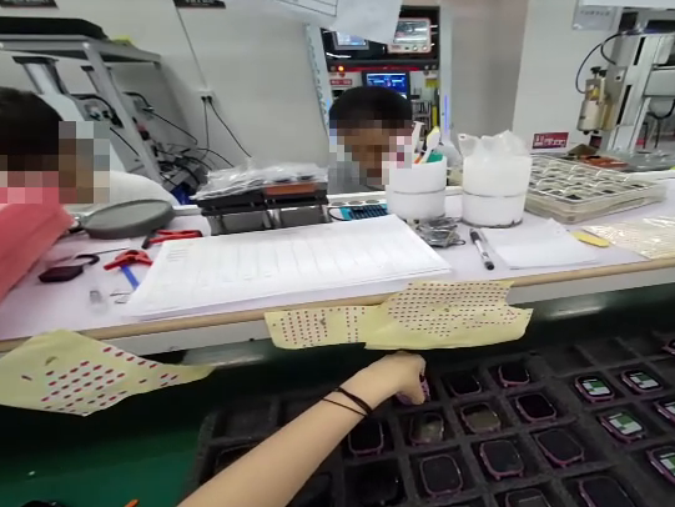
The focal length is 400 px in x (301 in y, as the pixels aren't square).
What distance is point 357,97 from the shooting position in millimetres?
975

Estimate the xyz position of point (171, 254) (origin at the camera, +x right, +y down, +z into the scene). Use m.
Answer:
(-0.185, 0.006, 0.527)

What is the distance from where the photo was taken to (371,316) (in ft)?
1.273

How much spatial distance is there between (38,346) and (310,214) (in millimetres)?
411

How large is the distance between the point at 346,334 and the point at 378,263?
0.105m

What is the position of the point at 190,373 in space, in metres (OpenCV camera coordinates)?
(-0.150, 0.169, 0.444)

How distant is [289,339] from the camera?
40.0cm

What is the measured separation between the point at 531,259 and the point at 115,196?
4.025 ft

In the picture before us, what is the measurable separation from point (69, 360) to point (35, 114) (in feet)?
2.955

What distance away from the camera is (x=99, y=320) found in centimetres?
38.5

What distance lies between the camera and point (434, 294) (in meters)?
0.379

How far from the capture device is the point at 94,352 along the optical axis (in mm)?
394

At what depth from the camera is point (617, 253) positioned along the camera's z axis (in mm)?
395

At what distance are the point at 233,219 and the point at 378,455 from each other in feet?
1.617

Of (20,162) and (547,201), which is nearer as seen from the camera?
(547,201)

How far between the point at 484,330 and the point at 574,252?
157 mm

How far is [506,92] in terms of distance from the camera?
9.992ft

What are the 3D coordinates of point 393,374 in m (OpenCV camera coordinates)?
(0.057, 0.165, 0.390)

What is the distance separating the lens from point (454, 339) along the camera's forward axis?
0.420 metres
